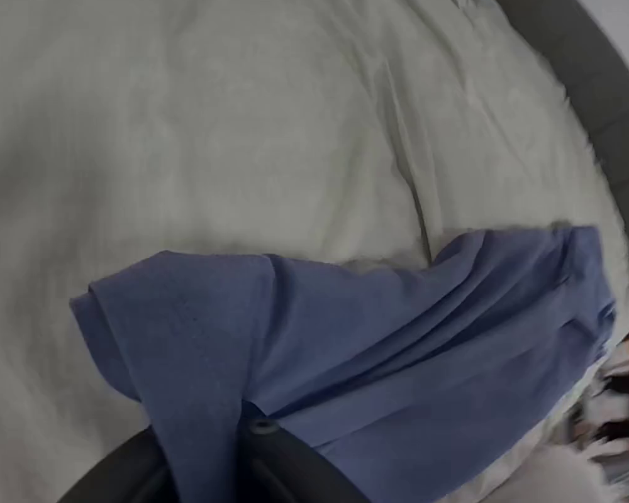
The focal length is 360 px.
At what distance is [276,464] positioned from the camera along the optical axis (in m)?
0.072

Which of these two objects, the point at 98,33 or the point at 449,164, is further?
the point at 449,164

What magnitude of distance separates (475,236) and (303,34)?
7.16 inches

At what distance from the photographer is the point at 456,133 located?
0.312 meters

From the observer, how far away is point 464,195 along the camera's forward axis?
0.277 metres

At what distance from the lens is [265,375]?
12.1 centimetres

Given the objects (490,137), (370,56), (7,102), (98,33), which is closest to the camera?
(7,102)

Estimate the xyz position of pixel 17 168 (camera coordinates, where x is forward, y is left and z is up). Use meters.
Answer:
(0.101, 0.111, 0.034)

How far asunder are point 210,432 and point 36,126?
0.442 feet

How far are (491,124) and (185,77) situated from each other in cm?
37.2

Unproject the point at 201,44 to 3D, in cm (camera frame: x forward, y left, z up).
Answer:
(17.0, 5.5, 11.5)

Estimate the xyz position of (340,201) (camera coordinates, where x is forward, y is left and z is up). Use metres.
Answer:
(0.190, -0.014, 0.026)

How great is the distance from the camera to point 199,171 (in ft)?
0.481

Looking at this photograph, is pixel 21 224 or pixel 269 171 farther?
pixel 269 171

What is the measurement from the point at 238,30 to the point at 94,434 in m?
0.224

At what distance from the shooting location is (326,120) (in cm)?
20.5

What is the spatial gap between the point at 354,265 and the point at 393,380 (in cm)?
5.9

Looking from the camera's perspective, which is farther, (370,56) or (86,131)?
(370,56)

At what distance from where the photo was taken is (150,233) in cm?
12.6

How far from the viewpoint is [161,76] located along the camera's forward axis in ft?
0.490

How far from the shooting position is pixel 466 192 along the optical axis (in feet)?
0.923

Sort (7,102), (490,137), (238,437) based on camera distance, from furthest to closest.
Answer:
(490,137)
(7,102)
(238,437)

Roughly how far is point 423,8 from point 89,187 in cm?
52.4
